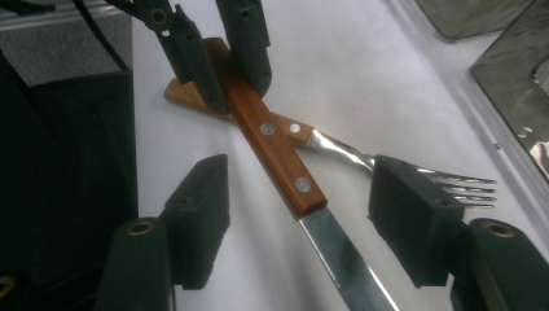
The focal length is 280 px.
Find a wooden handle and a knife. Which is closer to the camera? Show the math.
Wooden handle: pixel (269, 143), depth: about 10.9 cm
Knife: pixel (364, 294), depth: about 8.5 cm
Compare the depths: 8.5 < 10.9
Closer: knife
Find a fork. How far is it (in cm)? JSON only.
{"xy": [468, 189], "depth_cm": 17.1}
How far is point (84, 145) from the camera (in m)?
0.207
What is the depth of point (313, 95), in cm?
19.4
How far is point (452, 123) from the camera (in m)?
0.191
